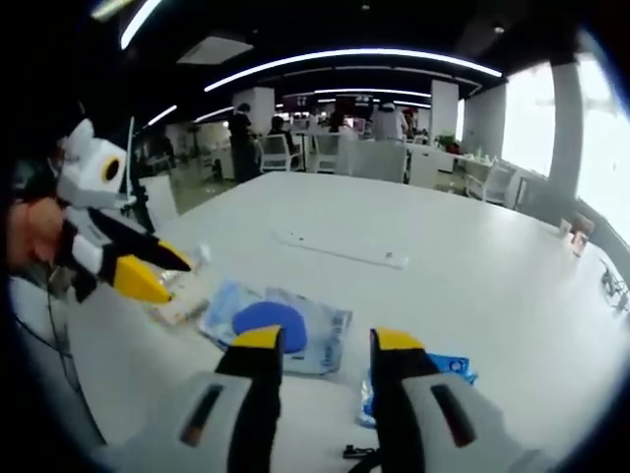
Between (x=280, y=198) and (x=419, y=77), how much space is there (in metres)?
5.526

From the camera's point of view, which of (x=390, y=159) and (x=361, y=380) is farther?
(x=390, y=159)

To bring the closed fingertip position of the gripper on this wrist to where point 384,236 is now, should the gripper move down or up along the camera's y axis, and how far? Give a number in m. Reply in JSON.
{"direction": "up", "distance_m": 0.063}

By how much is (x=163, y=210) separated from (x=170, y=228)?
1.478 meters

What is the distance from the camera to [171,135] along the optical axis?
3859 millimetres

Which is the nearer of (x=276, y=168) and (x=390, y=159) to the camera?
(x=390, y=159)

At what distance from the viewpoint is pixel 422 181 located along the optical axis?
2652 mm

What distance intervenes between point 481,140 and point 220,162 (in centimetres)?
611.5

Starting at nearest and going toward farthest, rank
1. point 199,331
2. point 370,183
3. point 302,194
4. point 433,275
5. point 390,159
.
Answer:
1. point 199,331
2. point 433,275
3. point 302,194
4. point 370,183
5. point 390,159

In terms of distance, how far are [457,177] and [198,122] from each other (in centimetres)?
693.9

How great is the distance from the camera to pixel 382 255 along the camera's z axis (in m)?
0.416

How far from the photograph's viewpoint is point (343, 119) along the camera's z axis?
2626mm

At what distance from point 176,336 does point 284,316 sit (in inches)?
7.29

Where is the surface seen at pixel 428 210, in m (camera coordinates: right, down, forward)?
(0.348, -0.096, 0.619)

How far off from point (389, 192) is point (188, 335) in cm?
76.4

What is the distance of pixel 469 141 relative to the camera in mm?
4065

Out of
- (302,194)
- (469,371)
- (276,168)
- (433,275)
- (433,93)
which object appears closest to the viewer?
(469,371)

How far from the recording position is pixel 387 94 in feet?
14.417

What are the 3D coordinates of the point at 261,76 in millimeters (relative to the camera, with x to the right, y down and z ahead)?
(-1680, -4381, 4085)

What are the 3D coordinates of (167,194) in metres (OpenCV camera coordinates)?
(-1.538, -0.439, 1.575)

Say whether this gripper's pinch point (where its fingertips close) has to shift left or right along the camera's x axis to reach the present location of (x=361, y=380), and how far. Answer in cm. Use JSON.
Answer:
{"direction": "right", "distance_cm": 3.4}

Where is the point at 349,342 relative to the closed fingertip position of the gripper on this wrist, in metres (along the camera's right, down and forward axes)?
(0.024, 0.083, 0.123)

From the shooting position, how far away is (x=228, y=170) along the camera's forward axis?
12.734 feet

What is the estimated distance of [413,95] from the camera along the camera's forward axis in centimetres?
421.4

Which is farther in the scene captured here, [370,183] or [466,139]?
[466,139]

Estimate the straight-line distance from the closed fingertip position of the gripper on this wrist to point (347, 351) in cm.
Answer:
14.4

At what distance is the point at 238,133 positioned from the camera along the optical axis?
302.1 centimetres
